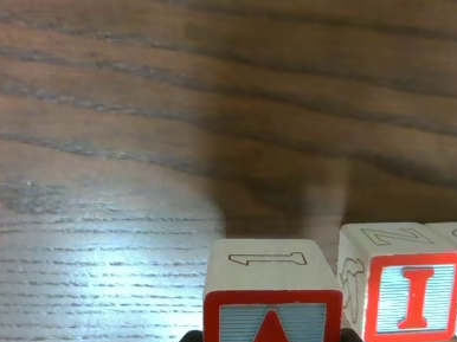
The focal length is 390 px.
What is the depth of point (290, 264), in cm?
9.5
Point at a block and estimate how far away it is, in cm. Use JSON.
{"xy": [272, 295], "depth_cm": 8.1}
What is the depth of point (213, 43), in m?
0.117
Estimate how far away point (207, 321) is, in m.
0.081
